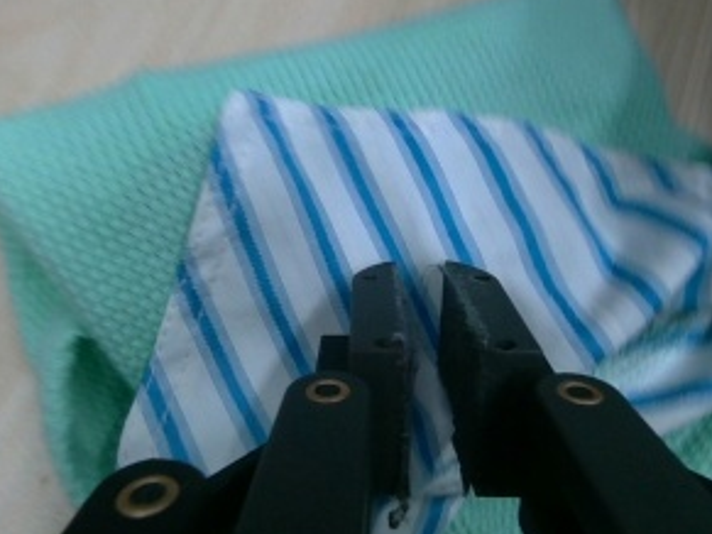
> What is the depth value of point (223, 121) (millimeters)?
Maybe 110 mm.
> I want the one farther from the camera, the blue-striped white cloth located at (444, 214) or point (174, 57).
Point (174, 57) is farther.
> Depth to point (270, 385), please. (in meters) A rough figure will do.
It's about 0.09 m away.
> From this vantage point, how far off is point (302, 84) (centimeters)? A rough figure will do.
13 cm.
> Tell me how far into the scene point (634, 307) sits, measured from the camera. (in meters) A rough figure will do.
0.11 m, roughly.
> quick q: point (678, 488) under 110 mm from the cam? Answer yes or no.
yes
